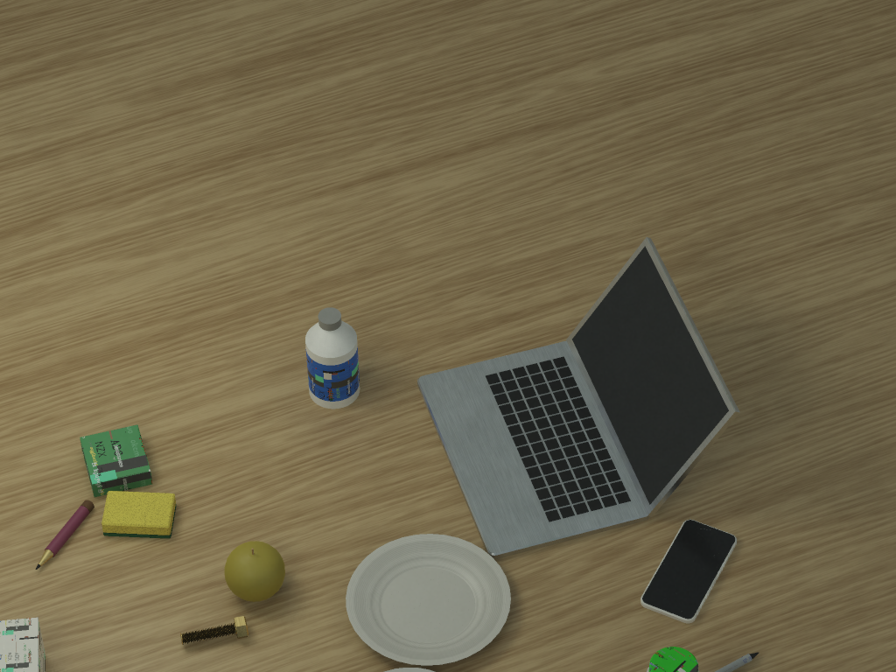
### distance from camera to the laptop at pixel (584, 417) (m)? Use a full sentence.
From the viewpoint of this photo, the laptop at pixel (584, 417) is 3.78 meters away.

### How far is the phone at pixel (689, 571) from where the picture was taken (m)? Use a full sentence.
The estimated depth of the phone at pixel (689, 571) from the camera is 3.61 meters.

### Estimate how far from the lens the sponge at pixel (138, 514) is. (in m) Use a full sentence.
The distance between the camera and the sponge at pixel (138, 514) comes out to 3.66 meters.

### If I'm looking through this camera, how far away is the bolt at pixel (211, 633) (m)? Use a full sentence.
The distance from the camera to the bolt at pixel (211, 633) is 3.55 meters.

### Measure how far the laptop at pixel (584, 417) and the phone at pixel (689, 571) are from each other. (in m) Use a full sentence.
Measured point to point, the laptop at pixel (584, 417) and the phone at pixel (689, 571) are 0.28 meters apart.

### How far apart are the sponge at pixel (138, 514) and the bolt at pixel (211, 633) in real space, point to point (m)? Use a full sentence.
In the real scene, the sponge at pixel (138, 514) and the bolt at pixel (211, 633) are separated by 0.21 meters, point to point.

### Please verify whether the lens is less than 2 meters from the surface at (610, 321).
no

